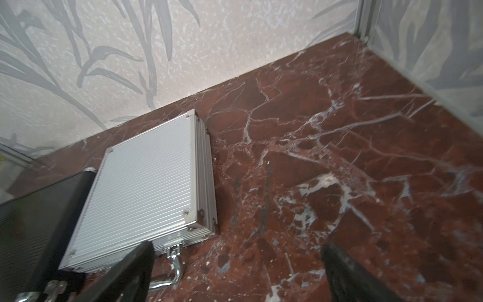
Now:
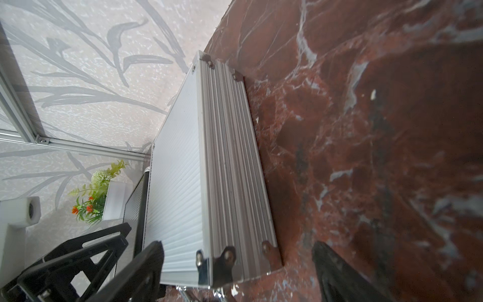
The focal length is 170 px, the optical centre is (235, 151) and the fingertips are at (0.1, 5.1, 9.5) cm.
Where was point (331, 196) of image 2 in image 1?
[248, 198]
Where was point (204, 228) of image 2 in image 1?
[193, 197]
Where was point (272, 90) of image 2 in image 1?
[227, 147]
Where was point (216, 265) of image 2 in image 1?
[198, 214]
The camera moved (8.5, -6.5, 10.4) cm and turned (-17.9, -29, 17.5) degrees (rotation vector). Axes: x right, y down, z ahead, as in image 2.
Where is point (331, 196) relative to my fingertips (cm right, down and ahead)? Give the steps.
Same point in image 1: (248, 198)
Lens distortion: small
Corrected for the turn = (248, 198) rotated by (17.9, 29, -17.5) degrees = (352, 125)
Shift in y = 125 − 196 = -71 px
Pixels from centre = 125 − 151 = -26 px
Depth = (focal length × move down − pixels from centre × move ahead) ÷ shift = (170 × (-6.5) − (-26) × 10.4) ÷ (-71) = (-1105 − (-270.4)) ÷ (-71) = -834.6 ÷ (-71) = 11.8 cm
Right of the camera ≈ 6.7 cm
Down from the camera ≈ 2.9 cm
Offset = (right, down, depth) − fingertips = (6.7, 2.9, 11.8) − (0.1, 5.1, 9.5) = (6.6, -2.2, 2.3) cm
Is that point where the fingertips would close? no
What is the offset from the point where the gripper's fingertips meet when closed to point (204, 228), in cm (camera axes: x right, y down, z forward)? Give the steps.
Same point in image 1: (193, 197)
Lens distortion: small
Corrected for the turn = (193, 197) rotated by (17.9, 29, -17.5) degrees = (288, 140)
Shift in y = 140 − 228 = -88 px
Pixels from centre = 140 − 151 = -11 px
Depth = (focal length × move down − pixels from centre × move ahead) ÷ shift = (170 × (-6.5) − (-11) × 10.4) ÷ (-88) = (-1105 − (-114.4)) ÷ (-88) = -990.6 ÷ (-88) = 11.3 cm
Right of the camera ≈ -2.0 cm
Down from the camera ≈ 4.7 cm
Offset = (right, down, depth) − fingertips = (-2.0, 4.7, 11.3) − (0.1, 5.1, 9.5) = (-2.1, -0.4, 1.8) cm
Is that point where the fingertips would close? no
